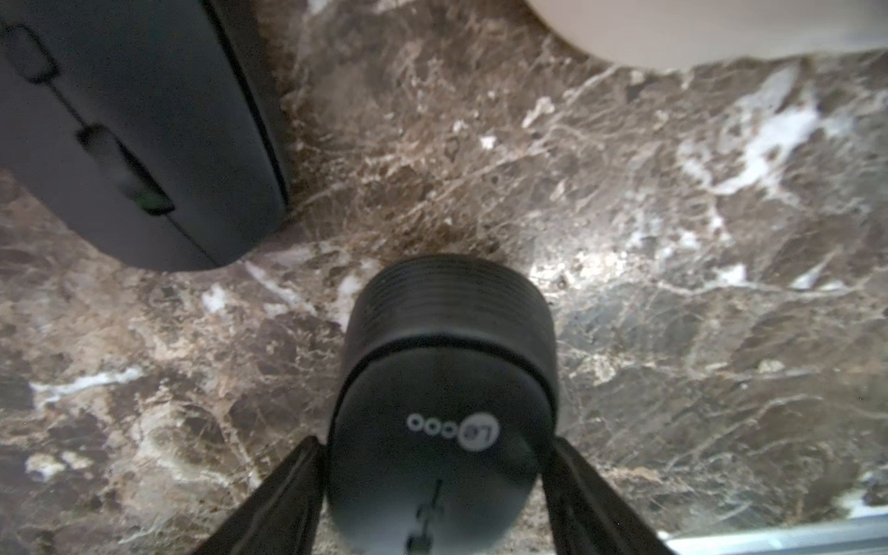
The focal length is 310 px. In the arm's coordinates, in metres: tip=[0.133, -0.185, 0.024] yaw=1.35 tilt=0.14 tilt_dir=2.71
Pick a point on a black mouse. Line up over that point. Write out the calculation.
Black mouse: at (143, 128)
Spot straight below the gripper: (433, 413)
Offset right in the picture: about -0.054 m
Offset up in the picture: about 0.085 m
Picture right, in the arm's axes = (cos(yaw), sin(yaw)) = (cos(1.35), sin(1.35)) = (0.219, 0.976)
Picture up, in the arm's axes = (-sin(yaw), cos(yaw)) = (-0.976, 0.219)
Move = offset right * picture right + offset up * picture up = -0.054 * (0.219, 0.976) + 0.085 * (-0.976, 0.219) = (-0.095, -0.034) m
New position = tip + move = (0.133, -0.185) + (-0.095, -0.034) = (0.038, -0.219) m
Distance to move = sqrt((-0.095)^2 + (-0.034)^2) = 0.101 m
Lined up before moving (within 0.02 m)? 0.101 >= 0.02, so no
